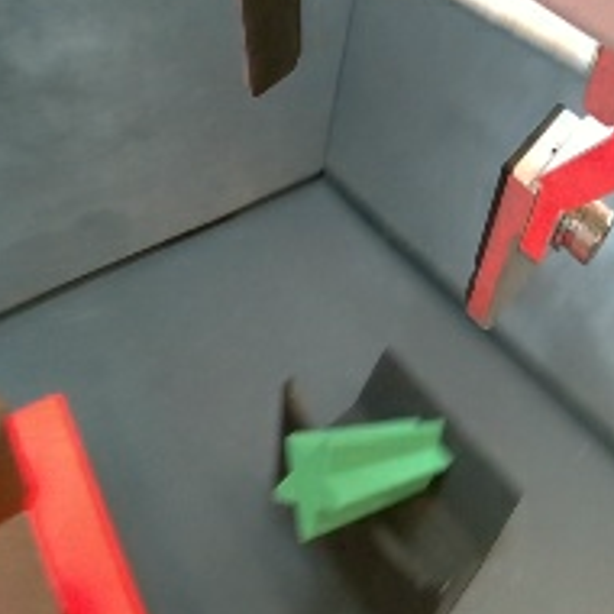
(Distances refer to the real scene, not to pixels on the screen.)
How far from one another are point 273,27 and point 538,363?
35.8 centimetres

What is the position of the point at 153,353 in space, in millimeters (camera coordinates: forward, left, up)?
(400, 118, -27)

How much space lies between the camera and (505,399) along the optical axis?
0.414m

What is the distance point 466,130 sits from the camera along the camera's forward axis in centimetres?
49.5

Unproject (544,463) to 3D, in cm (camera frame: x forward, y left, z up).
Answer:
(38.1, -18.2, -9.0)

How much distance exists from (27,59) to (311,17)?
29.4 centimetres

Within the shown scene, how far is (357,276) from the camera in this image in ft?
1.585

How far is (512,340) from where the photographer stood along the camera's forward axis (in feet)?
1.436

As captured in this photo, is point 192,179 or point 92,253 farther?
point 192,179

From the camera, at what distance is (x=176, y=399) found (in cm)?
37.9

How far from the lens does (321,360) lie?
0.416 metres

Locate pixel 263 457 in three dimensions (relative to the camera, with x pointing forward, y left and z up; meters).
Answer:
(0.358, 0.030, -0.078)

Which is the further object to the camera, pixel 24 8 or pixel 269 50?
pixel 24 8

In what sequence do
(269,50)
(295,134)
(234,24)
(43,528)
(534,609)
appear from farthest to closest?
(295,134)
(234,24)
(534,609)
(43,528)
(269,50)

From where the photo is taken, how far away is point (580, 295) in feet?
1.373

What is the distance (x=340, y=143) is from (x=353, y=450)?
37.4 cm

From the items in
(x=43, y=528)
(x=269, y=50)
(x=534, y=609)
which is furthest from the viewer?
(x=534, y=609)

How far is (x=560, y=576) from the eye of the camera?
1.082 feet

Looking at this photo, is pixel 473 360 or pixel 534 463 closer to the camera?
pixel 534 463

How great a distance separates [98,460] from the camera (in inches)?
13.53

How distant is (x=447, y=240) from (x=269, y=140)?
0.655ft

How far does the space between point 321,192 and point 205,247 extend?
5.72 inches

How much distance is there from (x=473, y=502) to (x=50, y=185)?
14.59 inches
